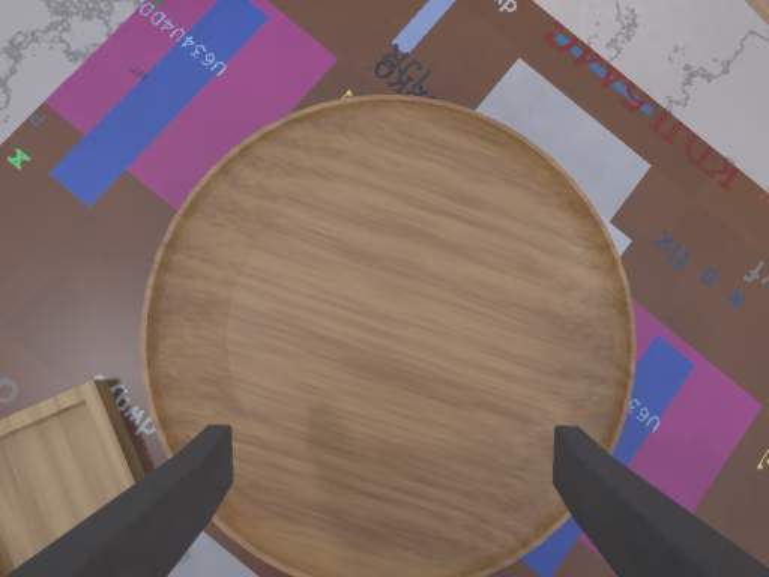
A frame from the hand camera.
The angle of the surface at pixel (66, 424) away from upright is 90 deg.
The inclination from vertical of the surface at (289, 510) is 71 deg.
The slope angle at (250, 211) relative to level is 17 deg.
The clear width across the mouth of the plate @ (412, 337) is 18.6 cm.
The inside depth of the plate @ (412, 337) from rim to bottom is 1.6 cm.
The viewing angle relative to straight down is 9 deg.
